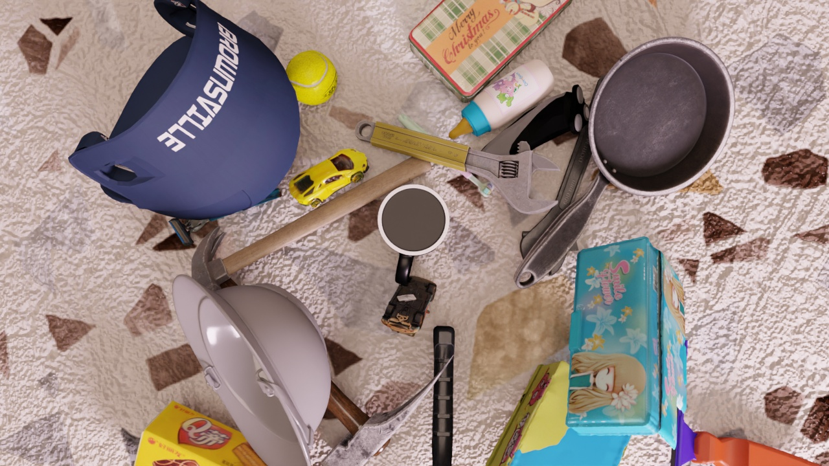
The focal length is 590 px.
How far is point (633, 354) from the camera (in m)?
0.642
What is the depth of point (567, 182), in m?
0.749
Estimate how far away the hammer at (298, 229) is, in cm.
74.3
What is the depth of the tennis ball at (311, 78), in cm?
74.7
